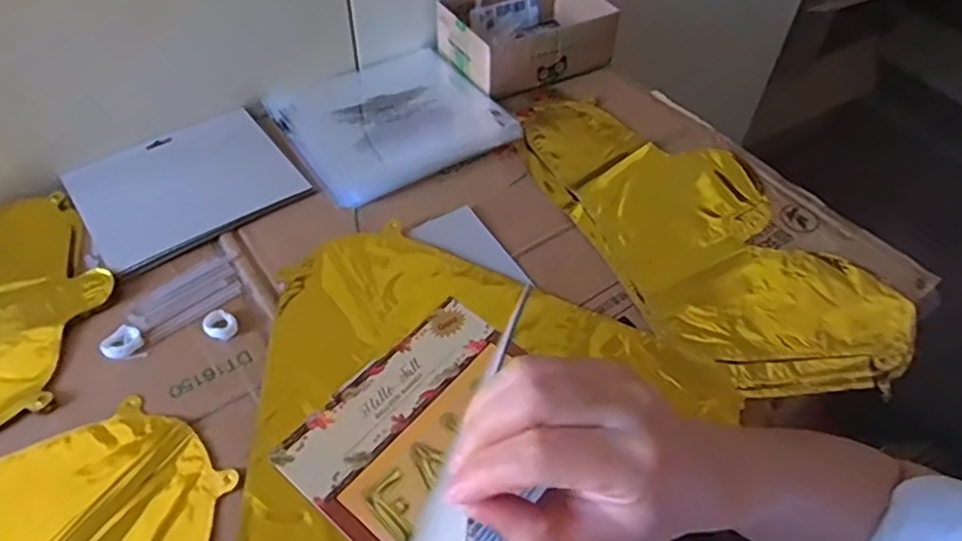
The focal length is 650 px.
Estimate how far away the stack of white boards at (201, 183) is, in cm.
63.4
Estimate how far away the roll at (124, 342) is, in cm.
51.7
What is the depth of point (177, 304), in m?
0.554
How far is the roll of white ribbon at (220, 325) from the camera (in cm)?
53.2
